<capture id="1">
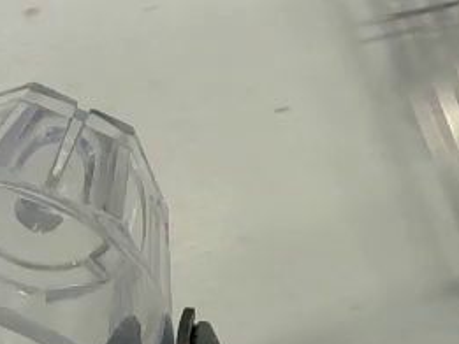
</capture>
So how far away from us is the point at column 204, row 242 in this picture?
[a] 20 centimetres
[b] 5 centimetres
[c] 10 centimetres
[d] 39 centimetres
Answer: d
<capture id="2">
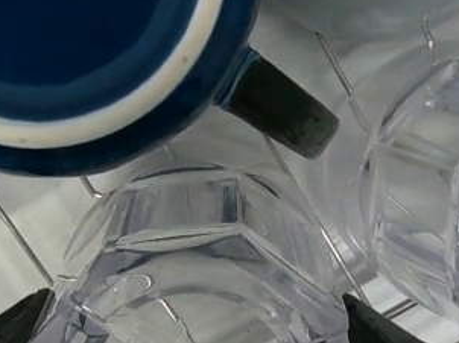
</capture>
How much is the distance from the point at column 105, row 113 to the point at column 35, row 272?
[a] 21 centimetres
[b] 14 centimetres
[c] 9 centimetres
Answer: b
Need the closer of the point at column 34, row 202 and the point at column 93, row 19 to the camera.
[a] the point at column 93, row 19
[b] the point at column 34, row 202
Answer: a
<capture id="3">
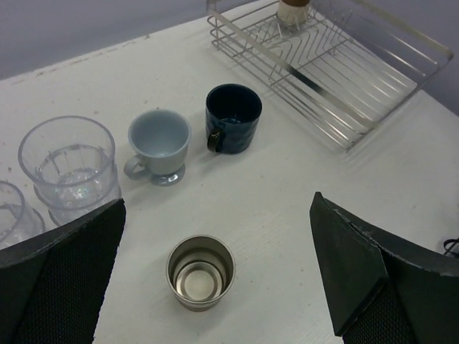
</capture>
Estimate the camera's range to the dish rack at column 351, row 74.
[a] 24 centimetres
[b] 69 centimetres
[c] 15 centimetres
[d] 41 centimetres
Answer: b
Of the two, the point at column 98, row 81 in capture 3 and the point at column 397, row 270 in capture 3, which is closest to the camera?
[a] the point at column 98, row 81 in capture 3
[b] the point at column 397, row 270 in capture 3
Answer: b
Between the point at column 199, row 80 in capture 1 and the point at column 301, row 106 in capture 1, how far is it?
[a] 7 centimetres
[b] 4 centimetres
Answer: a
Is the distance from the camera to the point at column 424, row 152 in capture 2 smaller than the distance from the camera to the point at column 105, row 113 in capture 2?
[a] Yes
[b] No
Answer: b
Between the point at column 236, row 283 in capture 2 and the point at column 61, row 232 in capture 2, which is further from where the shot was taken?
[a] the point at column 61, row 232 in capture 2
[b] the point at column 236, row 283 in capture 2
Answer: a
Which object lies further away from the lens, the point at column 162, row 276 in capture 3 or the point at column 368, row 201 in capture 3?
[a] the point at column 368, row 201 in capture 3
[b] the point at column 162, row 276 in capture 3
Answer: a
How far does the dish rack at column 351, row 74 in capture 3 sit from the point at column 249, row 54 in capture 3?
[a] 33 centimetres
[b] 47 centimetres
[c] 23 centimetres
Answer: c
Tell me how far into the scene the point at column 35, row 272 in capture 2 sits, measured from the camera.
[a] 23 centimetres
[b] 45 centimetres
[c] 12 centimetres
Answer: a
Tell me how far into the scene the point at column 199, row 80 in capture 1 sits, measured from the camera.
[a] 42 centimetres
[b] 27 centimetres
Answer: a
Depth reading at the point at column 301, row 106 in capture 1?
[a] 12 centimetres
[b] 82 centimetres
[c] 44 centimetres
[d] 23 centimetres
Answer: c
